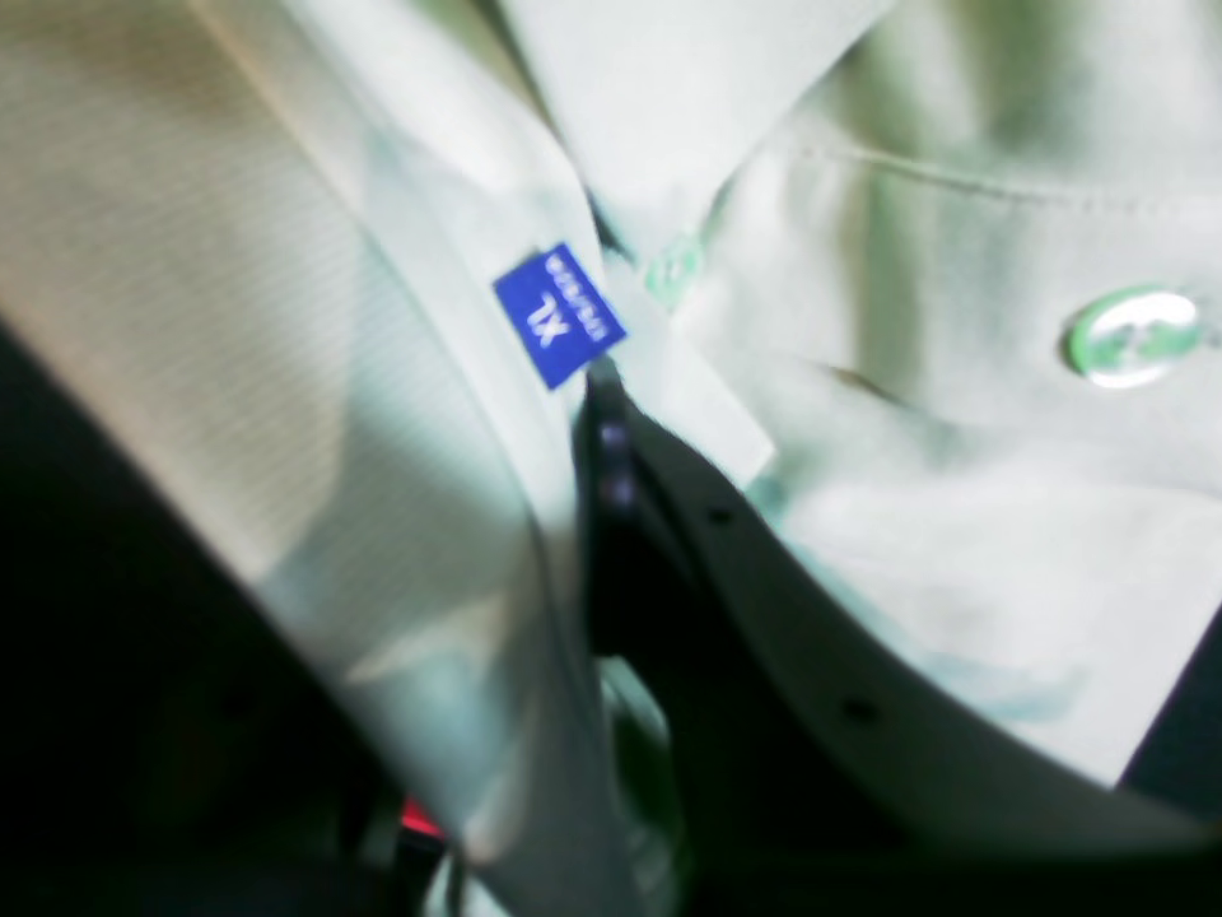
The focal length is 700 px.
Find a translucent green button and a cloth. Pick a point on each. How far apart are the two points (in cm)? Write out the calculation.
Translucent green button: pixel (1134, 333), depth ≈ 12.7 cm
Cloth: pixel (970, 163), depth ≈ 12.0 cm
Gap in the image plane ≈ 4.4 cm
Depth gap = 12.7 − 12.0 = 0.7 cm
Total distance = √(gap in the image plane² + depth gap²) = √(4.4² + 0.7²) = 4.5 cm
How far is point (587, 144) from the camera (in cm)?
11.5
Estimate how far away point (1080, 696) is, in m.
0.165
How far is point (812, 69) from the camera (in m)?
0.116
